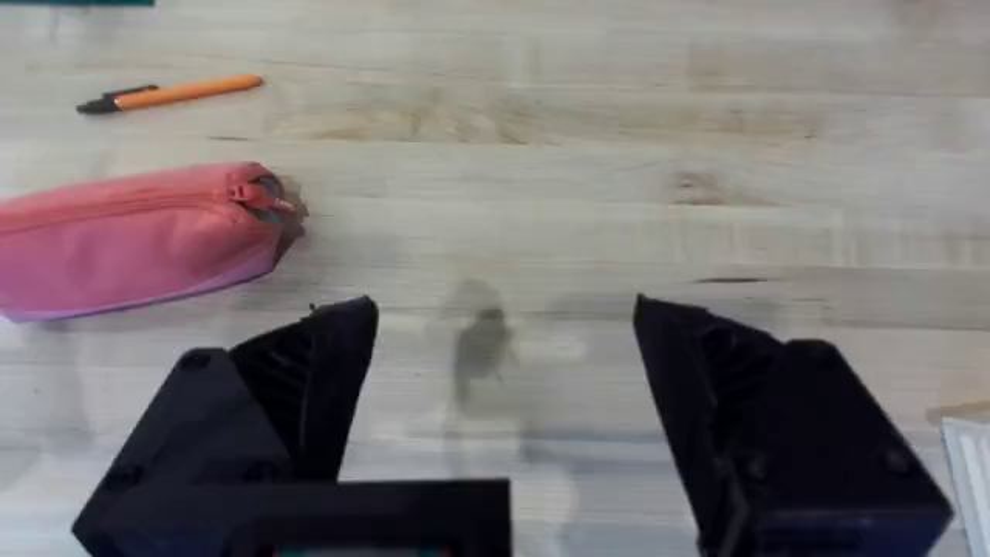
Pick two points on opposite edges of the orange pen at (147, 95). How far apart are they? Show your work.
Actual size ≈ 14.8 cm
Edges: (77, 108), (260, 77)
Size in the image = sqrt((260 - 77)^2 + (108 - 77)^2) = 186 px
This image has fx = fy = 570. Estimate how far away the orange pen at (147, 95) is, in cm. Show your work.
Distance = focal length * actual size / size in the image = 570 * 14.8 / 186 = 45.4 cm
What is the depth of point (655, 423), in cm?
41.8
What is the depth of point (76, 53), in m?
0.463
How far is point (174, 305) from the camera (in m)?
0.436
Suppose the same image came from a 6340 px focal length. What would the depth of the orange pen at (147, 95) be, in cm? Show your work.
Distance = focal length * actual size / size in the image = 6340 * 14.8 / 186 = 504.5 cm
